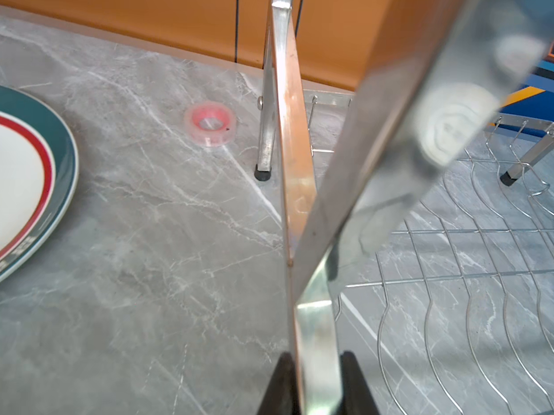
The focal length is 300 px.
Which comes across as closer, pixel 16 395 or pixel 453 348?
pixel 16 395

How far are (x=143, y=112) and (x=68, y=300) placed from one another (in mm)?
174

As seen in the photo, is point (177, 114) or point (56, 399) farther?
point (177, 114)

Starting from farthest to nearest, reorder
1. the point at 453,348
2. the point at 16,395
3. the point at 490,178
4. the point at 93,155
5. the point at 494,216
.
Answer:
the point at 490,178 → the point at 494,216 → the point at 93,155 → the point at 453,348 → the point at 16,395

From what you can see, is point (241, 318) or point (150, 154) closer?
point (241, 318)

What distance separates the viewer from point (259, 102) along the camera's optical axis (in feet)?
0.752

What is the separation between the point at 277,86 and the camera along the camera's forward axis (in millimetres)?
131

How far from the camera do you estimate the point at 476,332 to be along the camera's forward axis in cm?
23.9

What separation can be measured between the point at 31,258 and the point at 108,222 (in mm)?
49

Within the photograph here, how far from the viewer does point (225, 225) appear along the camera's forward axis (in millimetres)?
264

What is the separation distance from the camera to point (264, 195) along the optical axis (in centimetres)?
28.5

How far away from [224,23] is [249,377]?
0.366 m

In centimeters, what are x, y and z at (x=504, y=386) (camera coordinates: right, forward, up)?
(18.3, 21.9, -13.4)

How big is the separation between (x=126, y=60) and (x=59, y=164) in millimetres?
157

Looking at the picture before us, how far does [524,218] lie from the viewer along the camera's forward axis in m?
0.315

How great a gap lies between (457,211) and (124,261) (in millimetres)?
319

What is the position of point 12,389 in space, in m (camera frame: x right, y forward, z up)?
(-0.148, 0.196, -0.097)

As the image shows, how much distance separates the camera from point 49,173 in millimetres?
256

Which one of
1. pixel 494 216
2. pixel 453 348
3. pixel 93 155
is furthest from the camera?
pixel 494 216

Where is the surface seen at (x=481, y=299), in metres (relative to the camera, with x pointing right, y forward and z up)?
(0.190, 0.256, -0.080)

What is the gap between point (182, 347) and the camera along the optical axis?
0.702ft

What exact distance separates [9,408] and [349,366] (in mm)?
208

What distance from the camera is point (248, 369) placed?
0.691 feet
